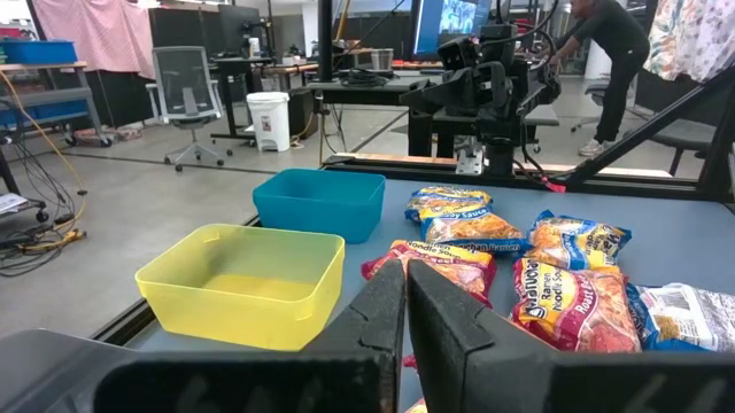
- fingertip-to-blue bin at column 348, row 207 distance: 40.4 cm
